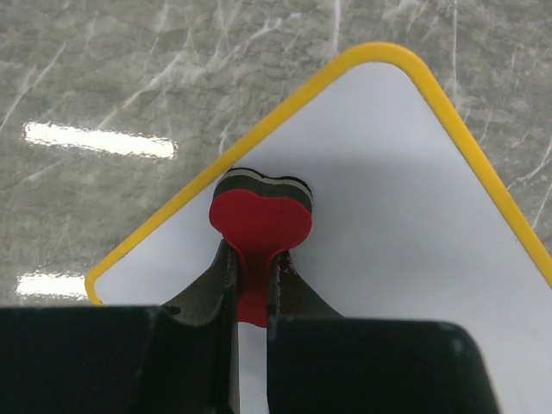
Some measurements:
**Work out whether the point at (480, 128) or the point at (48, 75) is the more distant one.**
The point at (480, 128).

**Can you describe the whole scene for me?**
A dark gripper holds a red object with a rounded, heart-like top and dark and grey layers along its edge. Beneath it is a white board with a yellow border and rounded corners. The board rests on a shiny grey marbled surface that reflects bright lights.

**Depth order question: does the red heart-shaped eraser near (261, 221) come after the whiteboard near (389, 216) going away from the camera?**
No.

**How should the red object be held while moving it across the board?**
Grip it gently but firmly by its sides so it doesn't slip or get squashed.

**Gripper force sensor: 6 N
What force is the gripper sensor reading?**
6 N

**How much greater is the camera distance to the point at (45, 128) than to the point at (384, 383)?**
17.3 cm.

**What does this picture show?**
It shows a dark gripper holding a red, bone-shaped or heart-topped object over a white board with a yellow edge on a grey marbled surface.

